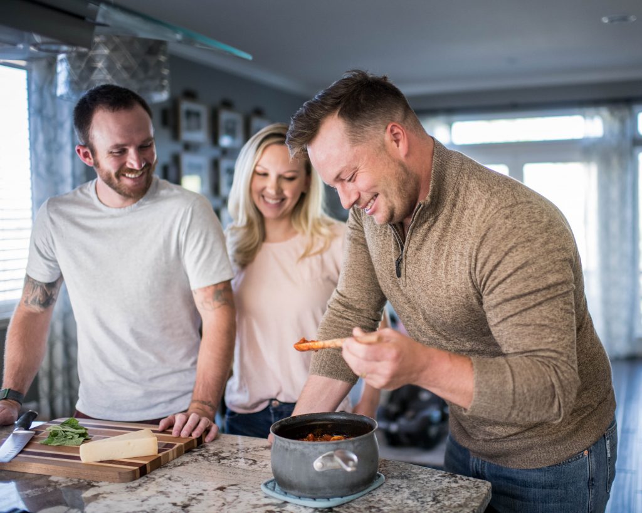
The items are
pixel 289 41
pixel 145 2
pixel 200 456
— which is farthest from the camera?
pixel 289 41

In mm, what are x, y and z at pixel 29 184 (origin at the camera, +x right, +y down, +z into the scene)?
(-1817, -450, 4238)

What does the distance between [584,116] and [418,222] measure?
662 cm

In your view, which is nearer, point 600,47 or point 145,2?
point 145,2

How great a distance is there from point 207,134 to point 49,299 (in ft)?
13.4

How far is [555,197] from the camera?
7648 mm

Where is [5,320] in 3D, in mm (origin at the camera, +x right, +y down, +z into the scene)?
(-1908, 386, 4105)

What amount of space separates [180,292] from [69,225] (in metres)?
0.39

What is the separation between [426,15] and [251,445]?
3.81 meters

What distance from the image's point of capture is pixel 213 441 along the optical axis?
1611mm

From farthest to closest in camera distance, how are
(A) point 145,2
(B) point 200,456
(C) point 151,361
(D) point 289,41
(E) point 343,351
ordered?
(D) point 289,41, (A) point 145,2, (C) point 151,361, (B) point 200,456, (E) point 343,351

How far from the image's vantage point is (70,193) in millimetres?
2072

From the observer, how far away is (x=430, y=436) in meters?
4.32

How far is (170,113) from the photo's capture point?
5.48m

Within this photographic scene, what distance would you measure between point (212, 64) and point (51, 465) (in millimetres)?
5108

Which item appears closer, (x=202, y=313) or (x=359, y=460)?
(x=359, y=460)

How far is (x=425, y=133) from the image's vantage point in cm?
149

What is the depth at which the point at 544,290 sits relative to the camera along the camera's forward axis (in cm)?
120

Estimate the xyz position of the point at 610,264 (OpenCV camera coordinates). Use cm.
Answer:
(309, 9, 725)

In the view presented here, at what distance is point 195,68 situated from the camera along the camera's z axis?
19.0ft

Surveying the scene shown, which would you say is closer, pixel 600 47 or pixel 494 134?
pixel 600 47

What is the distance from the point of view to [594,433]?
58.5 inches

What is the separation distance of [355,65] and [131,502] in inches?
216
